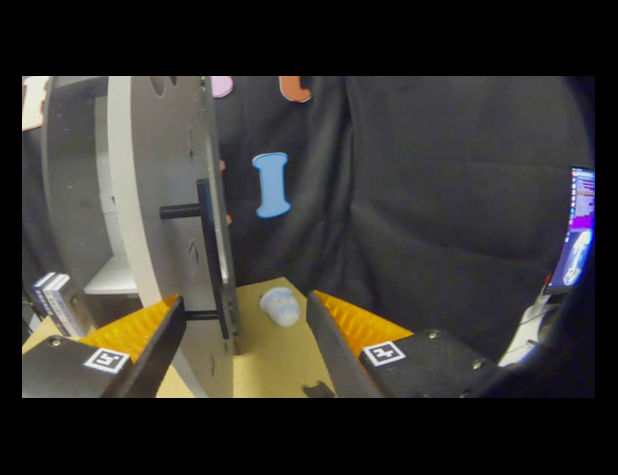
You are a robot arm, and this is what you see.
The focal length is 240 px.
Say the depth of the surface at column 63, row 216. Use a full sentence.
Along the camera's viewing axis, the surface at column 63, row 216 is 33.0 cm out.
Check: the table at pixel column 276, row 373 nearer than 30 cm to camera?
no
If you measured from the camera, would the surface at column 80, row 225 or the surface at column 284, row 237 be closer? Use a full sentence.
Between the surface at column 80, row 225 and the surface at column 284, row 237, the lens is nearest to the surface at column 80, row 225.
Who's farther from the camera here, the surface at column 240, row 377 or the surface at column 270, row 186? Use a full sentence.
Between the surface at column 240, row 377 and the surface at column 270, row 186, the one lying at greater depth is the surface at column 270, row 186.
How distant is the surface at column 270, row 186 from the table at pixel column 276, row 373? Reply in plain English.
Straight-line distance, the table at pixel column 276, row 373 to the surface at column 270, row 186: 85.3 cm.
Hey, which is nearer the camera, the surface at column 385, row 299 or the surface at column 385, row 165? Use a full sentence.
Out of the surface at column 385, row 299 and the surface at column 385, row 165, closest to the camera is the surface at column 385, row 165.
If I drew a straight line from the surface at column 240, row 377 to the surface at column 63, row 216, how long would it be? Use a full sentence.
The vector from the surface at column 240, row 377 to the surface at column 63, row 216 has a length of 69.5 cm.
